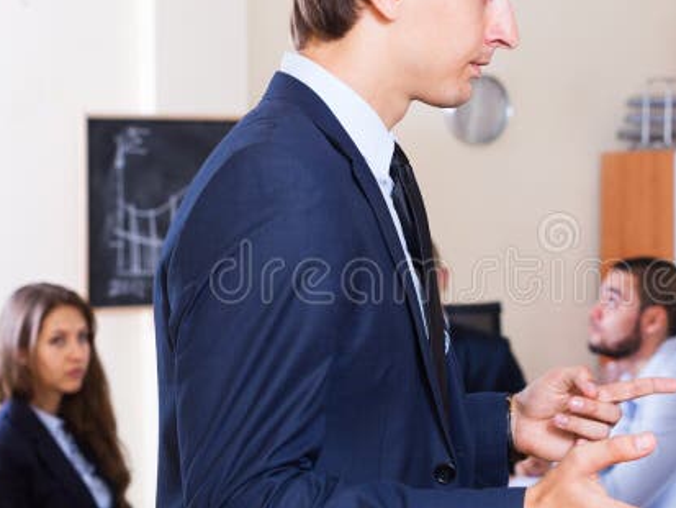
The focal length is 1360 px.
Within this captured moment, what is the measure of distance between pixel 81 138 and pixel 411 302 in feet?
14.3

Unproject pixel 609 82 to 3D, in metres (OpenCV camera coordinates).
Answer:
(1.30, -0.82, 6.45)

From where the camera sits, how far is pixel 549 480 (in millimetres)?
1145

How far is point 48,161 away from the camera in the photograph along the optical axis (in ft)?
17.9

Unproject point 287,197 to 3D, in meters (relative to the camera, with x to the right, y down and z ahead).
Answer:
(-0.04, -0.05, 1.18)

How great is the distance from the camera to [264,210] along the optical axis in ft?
3.86

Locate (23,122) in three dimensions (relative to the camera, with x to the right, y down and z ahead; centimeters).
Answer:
(-122, -51, 541)

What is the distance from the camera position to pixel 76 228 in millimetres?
5486

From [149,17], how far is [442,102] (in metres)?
4.20

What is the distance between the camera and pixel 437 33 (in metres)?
1.35

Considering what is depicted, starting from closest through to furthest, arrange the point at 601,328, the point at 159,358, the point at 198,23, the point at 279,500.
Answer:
the point at 279,500 < the point at 159,358 < the point at 601,328 < the point at 198,23

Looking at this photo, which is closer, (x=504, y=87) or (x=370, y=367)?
(x=370, y=367)

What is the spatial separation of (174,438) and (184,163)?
4282 mm

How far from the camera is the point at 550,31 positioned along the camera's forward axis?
6319 mm

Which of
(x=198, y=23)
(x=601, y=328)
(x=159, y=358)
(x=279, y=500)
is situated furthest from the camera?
(x=198, y=23)

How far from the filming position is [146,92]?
5.51m

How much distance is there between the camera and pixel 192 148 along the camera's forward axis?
5.52 metres

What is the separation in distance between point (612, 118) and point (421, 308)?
5363mm

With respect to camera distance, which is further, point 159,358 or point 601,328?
point 601,328

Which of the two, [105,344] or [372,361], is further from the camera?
[105,344]

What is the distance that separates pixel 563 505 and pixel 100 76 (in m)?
4.60

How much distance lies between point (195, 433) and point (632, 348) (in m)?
2.94

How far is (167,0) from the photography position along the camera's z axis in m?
5.43
